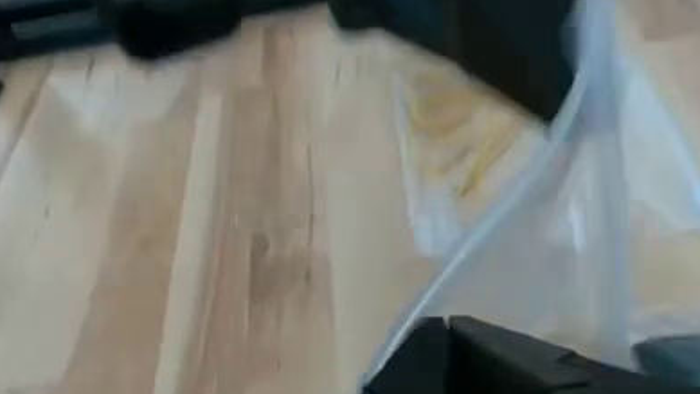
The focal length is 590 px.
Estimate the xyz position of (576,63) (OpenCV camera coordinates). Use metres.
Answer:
(0.042, -0.025, 0.108)

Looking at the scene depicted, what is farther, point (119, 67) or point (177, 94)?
point (119, 67)

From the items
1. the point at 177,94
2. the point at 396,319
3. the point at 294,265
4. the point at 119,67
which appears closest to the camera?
the point at 396,319

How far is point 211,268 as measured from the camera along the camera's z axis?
315 millimetres

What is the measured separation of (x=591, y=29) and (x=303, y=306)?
0.209 m

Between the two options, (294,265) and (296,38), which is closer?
(294,265)

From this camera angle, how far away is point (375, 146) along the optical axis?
0.359 m

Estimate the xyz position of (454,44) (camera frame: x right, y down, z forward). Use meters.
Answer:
(0.024, -0.035, 0.135)

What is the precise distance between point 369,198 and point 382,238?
3.0cm

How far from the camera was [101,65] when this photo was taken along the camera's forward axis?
48.0 cm

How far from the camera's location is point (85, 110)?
1.445 ft

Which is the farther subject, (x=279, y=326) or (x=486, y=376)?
(x=279, y=326)

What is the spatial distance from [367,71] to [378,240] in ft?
0.503

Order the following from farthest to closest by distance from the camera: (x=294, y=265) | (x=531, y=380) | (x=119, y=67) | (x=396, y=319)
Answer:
(x=119, y=67), (x=294, y=265), (x=396, y=319), (x=531, y=380)

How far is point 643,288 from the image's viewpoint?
0.853ft

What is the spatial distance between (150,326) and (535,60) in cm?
24.8

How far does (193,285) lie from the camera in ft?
1.019

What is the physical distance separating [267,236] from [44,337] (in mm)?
124

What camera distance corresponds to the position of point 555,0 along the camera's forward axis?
0.112 meters

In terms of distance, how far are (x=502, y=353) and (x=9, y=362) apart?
29.7 centimetres

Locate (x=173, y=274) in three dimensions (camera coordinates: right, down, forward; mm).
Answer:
(-94, 42, 318)

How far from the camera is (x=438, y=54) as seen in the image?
14.6 cm

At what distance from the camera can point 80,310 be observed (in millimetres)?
312
